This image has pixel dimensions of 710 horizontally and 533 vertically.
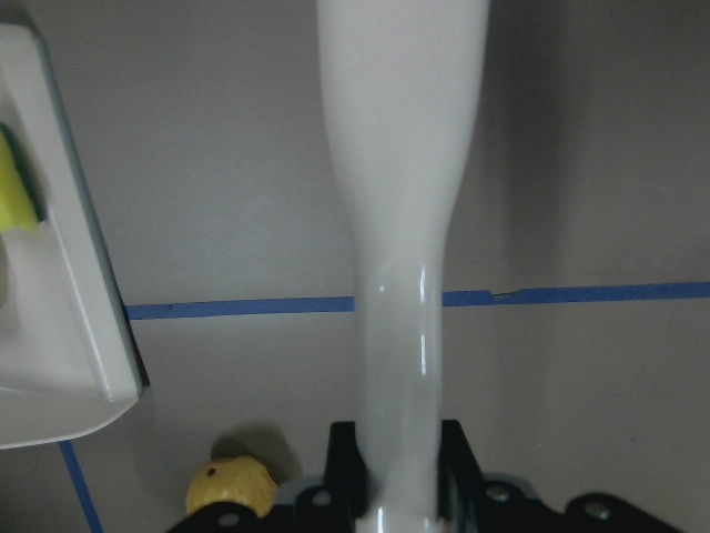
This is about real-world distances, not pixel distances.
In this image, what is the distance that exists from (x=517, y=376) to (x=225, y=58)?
0.247 m

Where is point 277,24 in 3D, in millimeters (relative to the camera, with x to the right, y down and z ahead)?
(-40, -114, 246)

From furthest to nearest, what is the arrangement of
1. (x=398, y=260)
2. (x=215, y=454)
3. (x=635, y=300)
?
(x=215, y=454) → (x=635, y=300) → (x=398, y=260)

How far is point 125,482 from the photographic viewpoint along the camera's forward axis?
0.370 meters

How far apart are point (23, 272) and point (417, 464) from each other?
0.273m

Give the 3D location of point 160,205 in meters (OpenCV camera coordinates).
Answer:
(-0.112, -0.032, 0.284)

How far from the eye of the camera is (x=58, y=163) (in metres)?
0.271

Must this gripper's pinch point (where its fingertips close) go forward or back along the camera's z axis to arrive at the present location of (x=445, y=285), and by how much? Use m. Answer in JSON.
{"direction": "forward", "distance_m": 0.137}

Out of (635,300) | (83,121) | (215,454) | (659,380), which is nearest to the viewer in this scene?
(83,121)

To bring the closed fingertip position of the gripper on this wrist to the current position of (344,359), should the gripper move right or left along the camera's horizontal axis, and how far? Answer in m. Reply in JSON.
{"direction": "left", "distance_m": 0.022}

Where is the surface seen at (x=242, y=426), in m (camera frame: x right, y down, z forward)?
(-0.080, 0.110, 0.345)

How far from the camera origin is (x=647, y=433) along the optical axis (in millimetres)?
332

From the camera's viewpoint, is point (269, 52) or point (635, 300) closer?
point (269, 52)

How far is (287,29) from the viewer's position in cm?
24.7

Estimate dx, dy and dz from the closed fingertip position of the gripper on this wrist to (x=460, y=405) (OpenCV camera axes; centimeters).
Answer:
(5.3, 3.2, 17.0)

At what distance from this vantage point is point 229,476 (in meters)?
0.322

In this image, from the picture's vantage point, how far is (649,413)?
0.326 m

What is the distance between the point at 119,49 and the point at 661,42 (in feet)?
0.860

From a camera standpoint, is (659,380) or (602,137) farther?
(659,380)

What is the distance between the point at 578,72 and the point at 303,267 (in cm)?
17.5

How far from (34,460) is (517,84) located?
1.314 ft

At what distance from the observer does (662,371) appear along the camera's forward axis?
0.313m

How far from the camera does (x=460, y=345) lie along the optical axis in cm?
31.2

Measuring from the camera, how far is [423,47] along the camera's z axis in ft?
0.398

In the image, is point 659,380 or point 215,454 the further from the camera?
point 215,454

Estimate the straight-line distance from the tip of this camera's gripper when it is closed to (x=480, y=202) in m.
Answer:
0.159

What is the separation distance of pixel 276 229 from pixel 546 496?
263 millimetres
